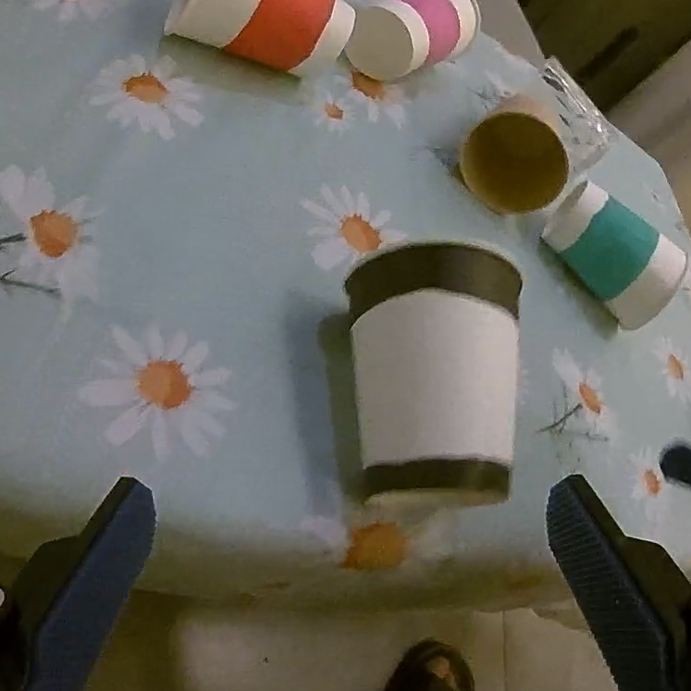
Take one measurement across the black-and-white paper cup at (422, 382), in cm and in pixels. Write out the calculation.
Actual size ≈ 6.2 cm
Edges: (355, 388), (519, 375)
Size in the image = √((519 − 355)² + (388 − 375)²) = 165 px
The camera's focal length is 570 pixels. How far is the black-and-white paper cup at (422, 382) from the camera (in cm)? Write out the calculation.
Distance = focal length × actual size / size in the image = 570 × 6.2 / 165 = 21.4 cm
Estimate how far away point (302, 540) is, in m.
0.198
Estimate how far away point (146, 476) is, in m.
0.178
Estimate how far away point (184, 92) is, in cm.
26.4
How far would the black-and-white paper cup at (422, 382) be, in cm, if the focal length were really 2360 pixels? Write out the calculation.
Distance = focal length × actual size / size in the image = 2360 × 6.2 / 165 = 88.7 cm
